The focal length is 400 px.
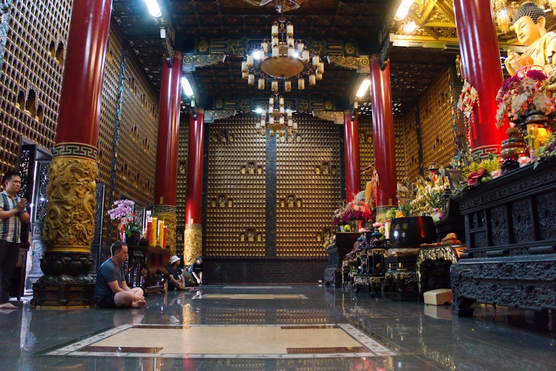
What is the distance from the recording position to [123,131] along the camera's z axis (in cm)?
1285

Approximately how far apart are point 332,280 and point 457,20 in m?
7.38

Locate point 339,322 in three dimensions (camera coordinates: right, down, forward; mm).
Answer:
(499, 1109, 3254)

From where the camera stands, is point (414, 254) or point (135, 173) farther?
point (135, 173)

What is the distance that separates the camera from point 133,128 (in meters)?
13.9

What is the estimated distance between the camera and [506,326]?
296 centimetres

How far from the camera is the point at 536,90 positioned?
3328 millimetres

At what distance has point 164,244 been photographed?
10.1 meters

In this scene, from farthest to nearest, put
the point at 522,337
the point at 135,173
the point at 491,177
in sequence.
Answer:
the point at 135,173 → the point at 491,177 → the point at 522,337

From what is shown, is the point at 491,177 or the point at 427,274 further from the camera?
the point at 427,274

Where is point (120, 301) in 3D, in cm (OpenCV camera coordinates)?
(-179, 133, 460)

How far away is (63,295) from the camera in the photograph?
476cm

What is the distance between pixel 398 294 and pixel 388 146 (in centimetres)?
668

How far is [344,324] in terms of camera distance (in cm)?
318

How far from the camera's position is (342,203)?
1733 cm

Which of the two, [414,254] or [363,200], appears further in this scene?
[363,200]

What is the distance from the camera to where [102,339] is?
2430mm

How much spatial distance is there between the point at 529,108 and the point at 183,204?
635 inches

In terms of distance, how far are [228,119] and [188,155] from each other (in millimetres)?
3519

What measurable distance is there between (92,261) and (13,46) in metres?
4.51

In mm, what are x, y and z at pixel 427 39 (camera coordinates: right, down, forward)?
(4594, -4475, 12383)

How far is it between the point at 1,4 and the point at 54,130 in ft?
8.90

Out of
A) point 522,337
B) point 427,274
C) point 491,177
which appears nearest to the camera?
point 522,337
